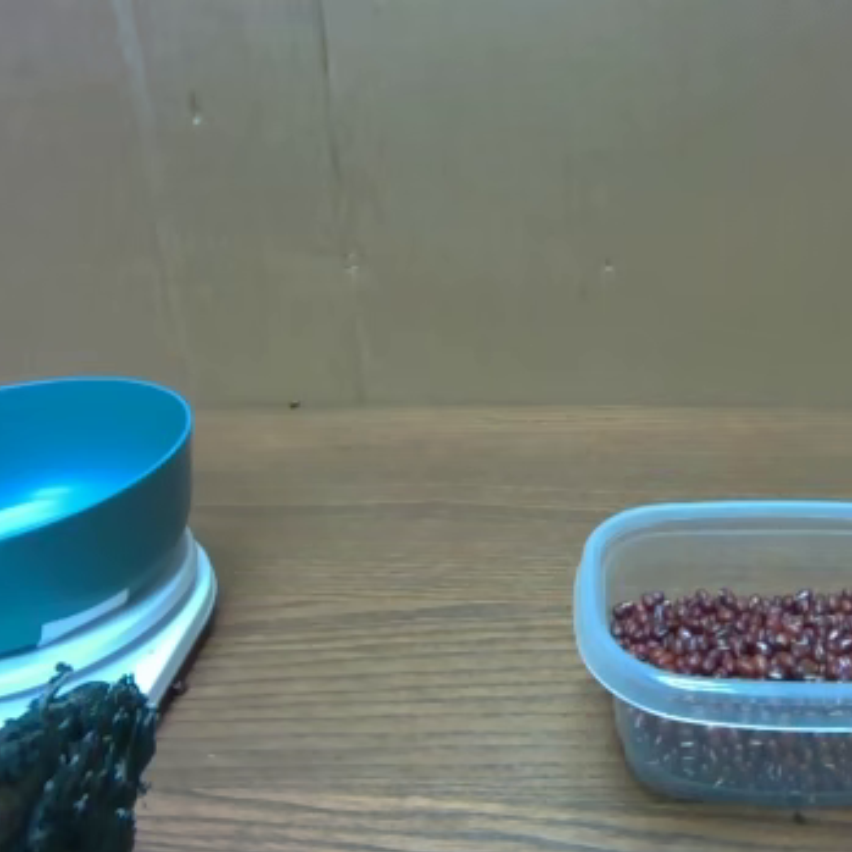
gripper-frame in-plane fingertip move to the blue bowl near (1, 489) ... left: 281 millimetres; down: 123 millimetres
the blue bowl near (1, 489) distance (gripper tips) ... 418 millimetres
